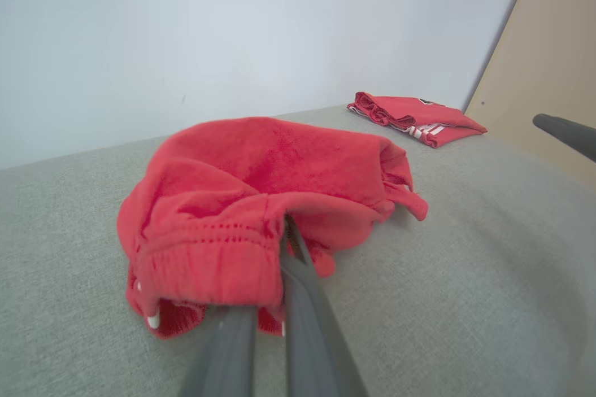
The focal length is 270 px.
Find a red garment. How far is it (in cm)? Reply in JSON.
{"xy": [435, 123], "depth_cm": 43.4}
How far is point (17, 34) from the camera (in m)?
0.358
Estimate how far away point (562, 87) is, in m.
0.868
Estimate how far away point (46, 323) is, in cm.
16.3
